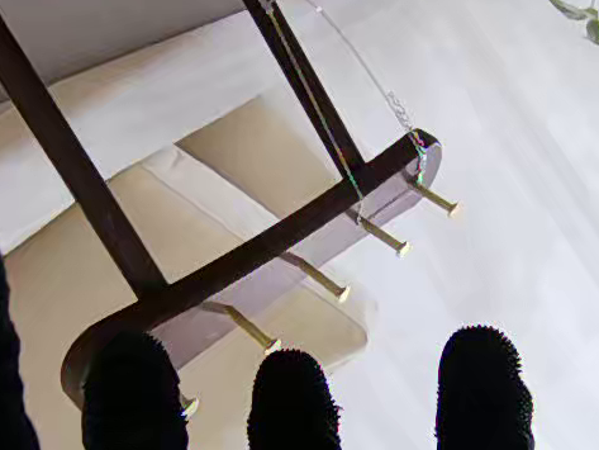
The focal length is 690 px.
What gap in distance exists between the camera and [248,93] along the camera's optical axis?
580 mm

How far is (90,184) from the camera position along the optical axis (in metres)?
0.294

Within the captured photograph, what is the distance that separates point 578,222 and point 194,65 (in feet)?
1.473

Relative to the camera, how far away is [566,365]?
2.168 ft

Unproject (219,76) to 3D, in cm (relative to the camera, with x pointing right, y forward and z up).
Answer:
(-6.4, 56.4, 11.6)

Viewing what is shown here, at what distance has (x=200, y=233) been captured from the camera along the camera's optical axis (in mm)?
524

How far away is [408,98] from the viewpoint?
0.694 m

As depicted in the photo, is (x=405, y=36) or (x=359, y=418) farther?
(x=405, y=36)

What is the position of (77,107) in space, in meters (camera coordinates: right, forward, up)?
(-0.156, 0.492, 0.082)

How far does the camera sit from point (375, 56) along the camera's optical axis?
69.0 centimetres

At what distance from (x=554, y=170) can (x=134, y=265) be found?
1.950ft

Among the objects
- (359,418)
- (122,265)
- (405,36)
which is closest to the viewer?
(122,265)

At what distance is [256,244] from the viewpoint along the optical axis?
30.7cm

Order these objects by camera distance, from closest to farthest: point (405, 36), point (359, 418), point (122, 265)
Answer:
point (122, 265) < point (359, 418) < point (405, 36)

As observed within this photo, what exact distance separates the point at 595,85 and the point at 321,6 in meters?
0.384

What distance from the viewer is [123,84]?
20.25 inches

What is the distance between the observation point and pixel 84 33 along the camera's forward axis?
1.440 feet

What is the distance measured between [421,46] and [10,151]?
1.424ft

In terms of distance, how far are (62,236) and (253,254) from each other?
0.233m

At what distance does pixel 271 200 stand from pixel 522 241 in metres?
0.282

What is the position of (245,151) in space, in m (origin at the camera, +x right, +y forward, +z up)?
(-0.044, 0.568, 0.058)

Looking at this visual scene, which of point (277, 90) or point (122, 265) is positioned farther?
point (277, 90)
